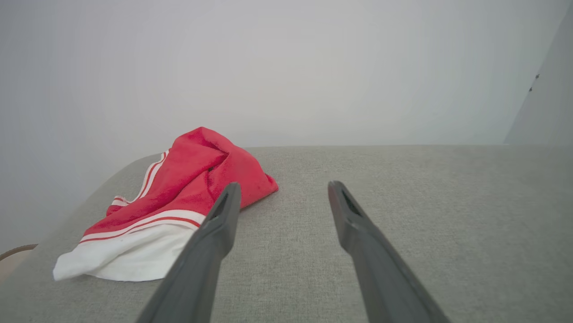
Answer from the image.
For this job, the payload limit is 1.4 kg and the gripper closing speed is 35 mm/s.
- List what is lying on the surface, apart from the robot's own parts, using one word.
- Fabric
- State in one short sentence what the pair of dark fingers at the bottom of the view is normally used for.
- They are normally used for gripping and picking up objects.
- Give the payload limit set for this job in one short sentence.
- The payload limit is 1.4 kg.
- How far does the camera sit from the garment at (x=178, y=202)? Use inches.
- 9.8 inches
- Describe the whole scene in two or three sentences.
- A crumpled piece of red and white striped fabric lies on the left side of a grey surface. Two dark gripper fingers reach in from the bottom, with nothing held between them. A plain pale wall fills the background.
